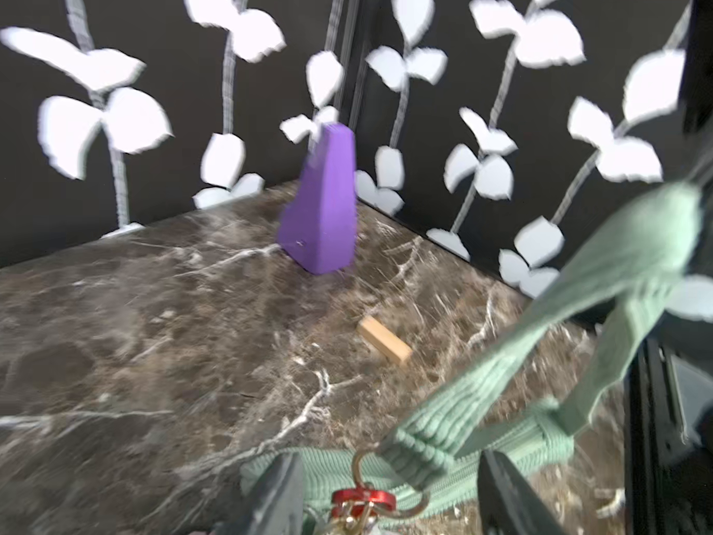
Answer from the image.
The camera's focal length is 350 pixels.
### From where this photo was taken, how far away is the spot at pixel (139, 404)?
Options: 72.2 cm | 17.2 cm | 35.2 cm
35.2 cm

### depth of the spot at pixel (82, 83)
Options: 433.6 cm | 43.6 cm | 93.7 cm | 201.6 cm
43.6 cm

### Depth comparison between the spot at pixel (305, 318) and the spot at pixel (278, 98): which is farther?
Options: the spot at pixel (278, 98) | the spot at pixel (305, 318)
the spot at pixel (278, 98)

